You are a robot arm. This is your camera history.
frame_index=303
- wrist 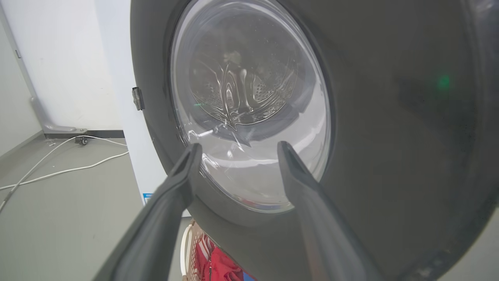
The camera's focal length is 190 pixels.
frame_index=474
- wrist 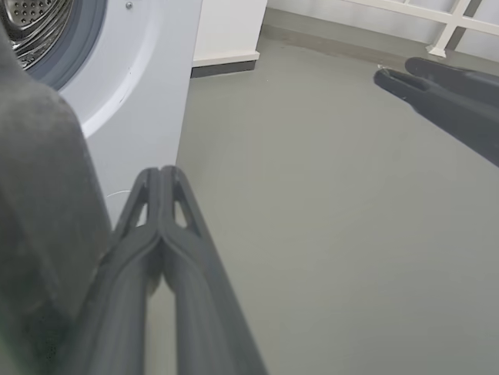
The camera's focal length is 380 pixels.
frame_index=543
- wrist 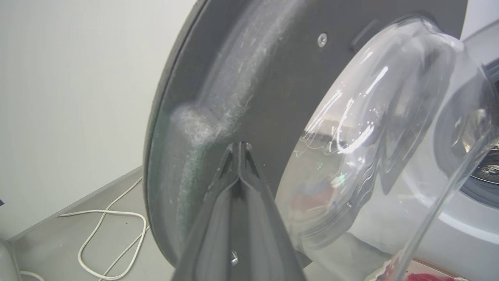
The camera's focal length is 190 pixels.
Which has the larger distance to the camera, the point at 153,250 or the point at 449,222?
That would be the point at 153,250.
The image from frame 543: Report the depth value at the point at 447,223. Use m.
The camera is 0.428 m from the point at 447,223.
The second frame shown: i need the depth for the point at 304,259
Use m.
Estimated at 0.823 m.
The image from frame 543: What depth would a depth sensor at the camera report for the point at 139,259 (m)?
It's about 0.585 m away.
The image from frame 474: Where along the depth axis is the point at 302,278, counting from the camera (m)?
Around 0.787 m.
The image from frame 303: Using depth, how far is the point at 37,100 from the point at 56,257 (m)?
The distance is about 0.838 m.
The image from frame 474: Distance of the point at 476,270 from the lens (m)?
The point at 476,270 sits about 0.934 m away.
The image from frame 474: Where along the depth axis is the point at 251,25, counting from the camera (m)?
It's roughly 1.288 m from the lens.
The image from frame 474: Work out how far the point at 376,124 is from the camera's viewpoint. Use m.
Roughly 1.302 m.
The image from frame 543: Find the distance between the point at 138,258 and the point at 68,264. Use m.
~0.218 m
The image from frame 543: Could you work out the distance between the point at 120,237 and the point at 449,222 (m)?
Straight line: 0.958 m.
